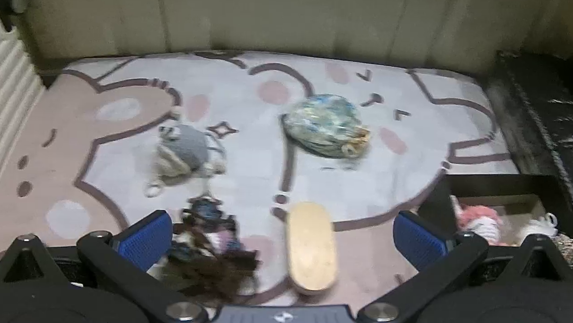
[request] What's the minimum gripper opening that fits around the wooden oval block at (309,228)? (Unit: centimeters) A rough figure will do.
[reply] 5cm
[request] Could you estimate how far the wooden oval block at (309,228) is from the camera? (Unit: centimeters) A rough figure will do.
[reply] 32cm
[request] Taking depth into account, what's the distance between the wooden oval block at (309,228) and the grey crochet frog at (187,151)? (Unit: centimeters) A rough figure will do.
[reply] 15cm
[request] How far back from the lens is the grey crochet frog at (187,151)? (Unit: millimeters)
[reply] 344mm
